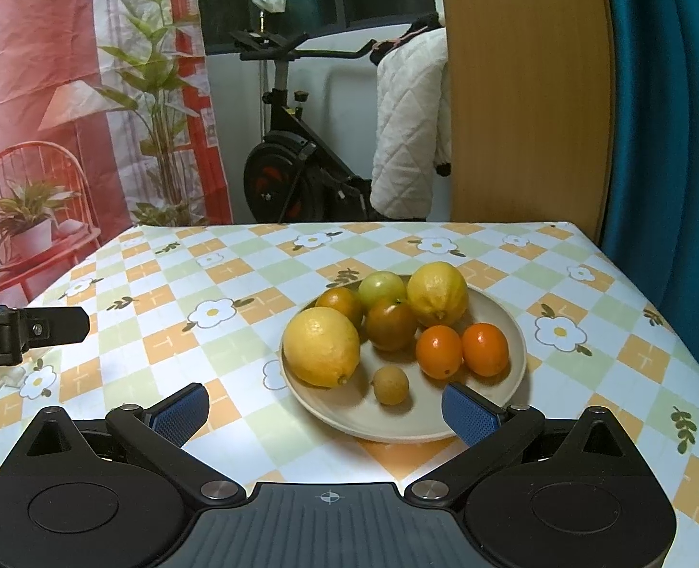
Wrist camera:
> How far off is the cream plate at (517, 345) from whoever took this picture? Give it in inches.
about 10.3 inches
> Which one is closer up, the counter at (159, 301) or the point at (90, 362)?
the point at (90, 362)
> Compute the depth of the point at (478, 67) in camera coordinates. Give it in inches.
about 21.0 inches
> Please tell me the depth of the point at (371, 142) as seen from the camera. Give it in inches.
about 55.6 inches
> Which is closer to the camera if you compare the point at (106, 104) and the point at (316, 220)?
the point at (106, 104)
> Tell me whether the point at (210, 35) is closer to the camera than the point at (102, 131).
no
> how far apart the counter at (159, 301) and the cream plate at (517, 345)
Give it in inches.
about 15.8 inches
